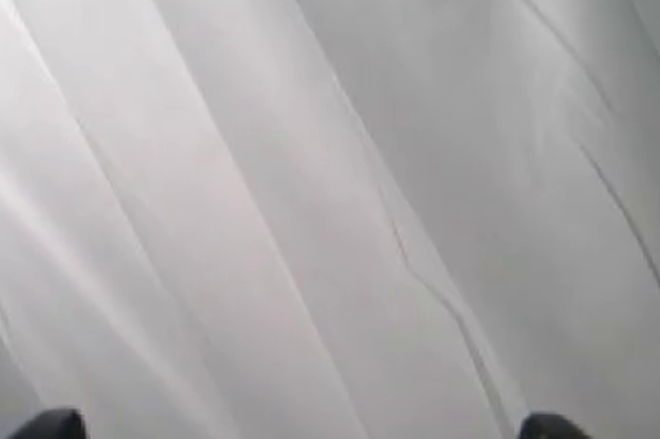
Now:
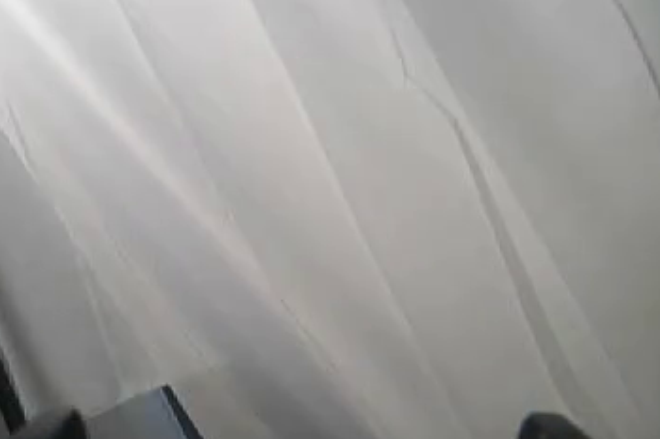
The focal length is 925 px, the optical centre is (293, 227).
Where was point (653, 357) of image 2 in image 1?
out of view
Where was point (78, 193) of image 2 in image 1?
[63, 379]
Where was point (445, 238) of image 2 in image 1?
[450, 435]
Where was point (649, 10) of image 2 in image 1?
[652, 215]
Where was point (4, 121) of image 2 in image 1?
out of view
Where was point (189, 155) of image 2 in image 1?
[182, 343]
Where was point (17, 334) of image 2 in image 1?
out of view
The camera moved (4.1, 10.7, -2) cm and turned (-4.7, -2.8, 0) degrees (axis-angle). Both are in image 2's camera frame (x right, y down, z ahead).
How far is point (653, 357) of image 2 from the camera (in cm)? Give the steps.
Same point in image 1: out of view, so can't triangulate
Estimated depth ≈ 83.6 cm
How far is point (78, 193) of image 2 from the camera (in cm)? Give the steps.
Same point in image 1: (63, 379)
Lens distortion: small
Corrected for the turn = (63, 379) rotated by (4.7, 2.8, 0) degrees = (113, 301)
Disparity in y = 301 - 193 = 108 px
Pixels from centre = 301 - 227 = 74 px
Depth = (focal length · move down - pixels from centre · move ahead) / disparity = (925 · 10.7 - 74 · (-2)) / 108 = (9897.5 - (-148)) / 108 = 10045.5 / 108 = 93.0 cm
